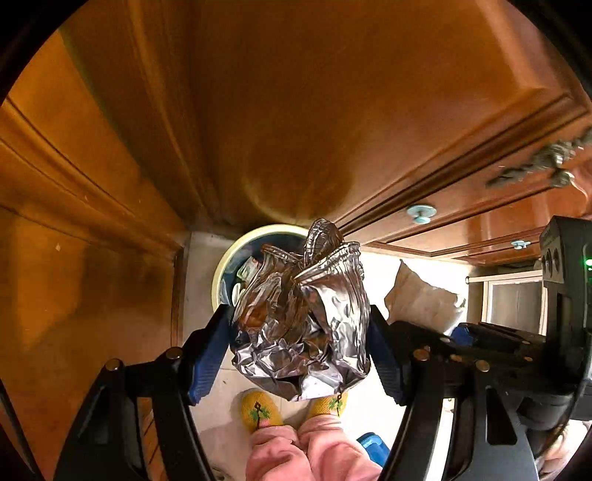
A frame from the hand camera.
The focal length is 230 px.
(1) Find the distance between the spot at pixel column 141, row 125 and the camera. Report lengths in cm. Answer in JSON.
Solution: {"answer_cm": 14.3}
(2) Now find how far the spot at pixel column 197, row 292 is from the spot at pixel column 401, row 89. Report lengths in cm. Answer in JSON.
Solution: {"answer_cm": 57.4}
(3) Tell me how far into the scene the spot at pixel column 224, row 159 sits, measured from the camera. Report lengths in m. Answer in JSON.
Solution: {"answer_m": 0.212}
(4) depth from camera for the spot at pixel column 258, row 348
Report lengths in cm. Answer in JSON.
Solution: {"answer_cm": 9.0}
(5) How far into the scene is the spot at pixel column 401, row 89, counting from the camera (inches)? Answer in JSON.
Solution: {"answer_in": 3.9}
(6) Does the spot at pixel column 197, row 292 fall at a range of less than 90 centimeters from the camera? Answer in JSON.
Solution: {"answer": true}
